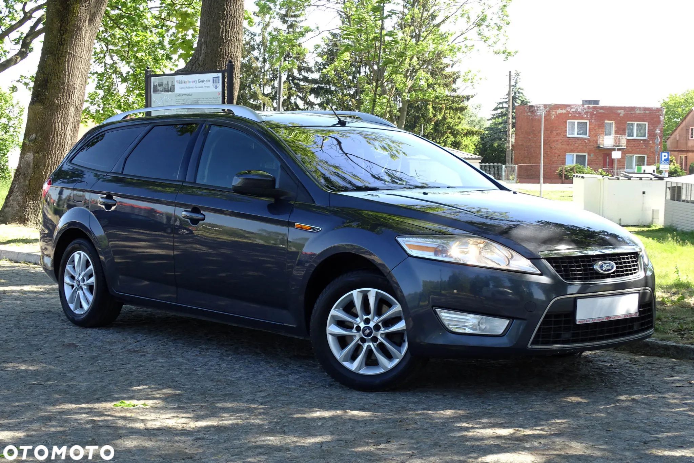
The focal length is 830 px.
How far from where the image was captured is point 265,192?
5.52 m

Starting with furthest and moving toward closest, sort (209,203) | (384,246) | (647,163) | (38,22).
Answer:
1. (647,163)
2. (38,22)
3. (209,203)
4. (384,246)

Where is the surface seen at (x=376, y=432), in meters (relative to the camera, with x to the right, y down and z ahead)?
(0.15, 1.03, 4.24)

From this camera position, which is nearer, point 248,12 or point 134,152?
point 134,152

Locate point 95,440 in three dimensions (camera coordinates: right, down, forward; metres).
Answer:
(-1.24, 1.03, 4.10)

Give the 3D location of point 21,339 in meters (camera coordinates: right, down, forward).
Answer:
(-2.61, 0.86, 6.65)

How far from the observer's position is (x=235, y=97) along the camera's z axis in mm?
12992

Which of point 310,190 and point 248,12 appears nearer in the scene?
point 310,190

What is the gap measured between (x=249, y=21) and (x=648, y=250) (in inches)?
704

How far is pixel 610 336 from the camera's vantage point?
505 cm

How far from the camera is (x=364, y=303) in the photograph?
5.12 meters

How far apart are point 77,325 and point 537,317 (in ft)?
14.0

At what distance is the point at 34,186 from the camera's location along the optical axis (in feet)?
50.0

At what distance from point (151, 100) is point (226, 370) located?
8.40m

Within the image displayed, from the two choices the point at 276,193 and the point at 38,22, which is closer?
the point at 276,193

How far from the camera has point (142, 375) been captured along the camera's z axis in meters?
5.49

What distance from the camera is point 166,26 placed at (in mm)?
28000

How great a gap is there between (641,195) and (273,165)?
24.7m

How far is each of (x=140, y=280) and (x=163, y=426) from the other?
7.84ft

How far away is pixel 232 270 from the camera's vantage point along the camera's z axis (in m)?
5.77

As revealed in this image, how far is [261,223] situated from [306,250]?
17.9 inches

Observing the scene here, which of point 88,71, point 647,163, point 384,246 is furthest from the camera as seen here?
point 647,163

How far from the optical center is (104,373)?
5.53 m
